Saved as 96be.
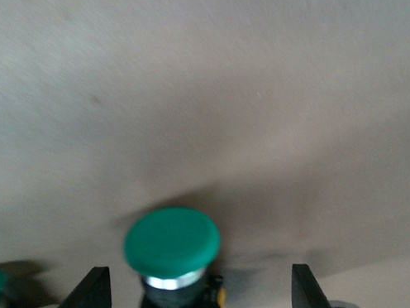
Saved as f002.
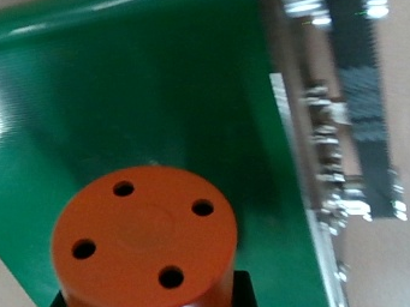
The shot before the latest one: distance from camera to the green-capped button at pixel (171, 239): 13.1 centimeters.
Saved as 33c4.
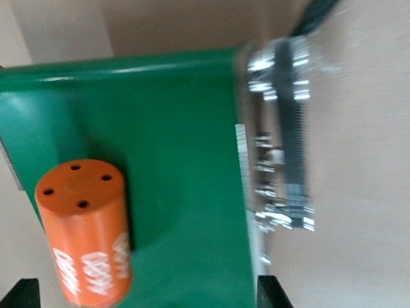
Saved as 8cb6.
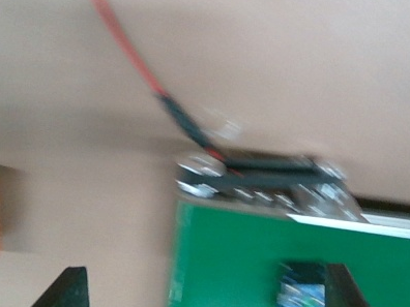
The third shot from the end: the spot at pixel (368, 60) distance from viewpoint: 11.8 centimeters.
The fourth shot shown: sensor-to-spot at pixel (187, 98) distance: 32.2 centimeters.
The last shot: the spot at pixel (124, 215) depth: 36.8 centimeters.
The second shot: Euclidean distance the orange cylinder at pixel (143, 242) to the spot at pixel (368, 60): 7.2 centimeters.
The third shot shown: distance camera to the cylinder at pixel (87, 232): 17.8 centimeters.
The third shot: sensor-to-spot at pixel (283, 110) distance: 15.8 centimeters.
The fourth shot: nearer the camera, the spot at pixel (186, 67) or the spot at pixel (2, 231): The spot at pixel (186, 67).
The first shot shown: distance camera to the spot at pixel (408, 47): 11.3 centimeters.
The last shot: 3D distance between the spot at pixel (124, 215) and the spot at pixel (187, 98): 12.3 centimeters.
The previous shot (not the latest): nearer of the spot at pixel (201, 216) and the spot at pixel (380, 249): The spot at pixel (201, 216).
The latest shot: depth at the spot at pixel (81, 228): 37.7 centimeters.
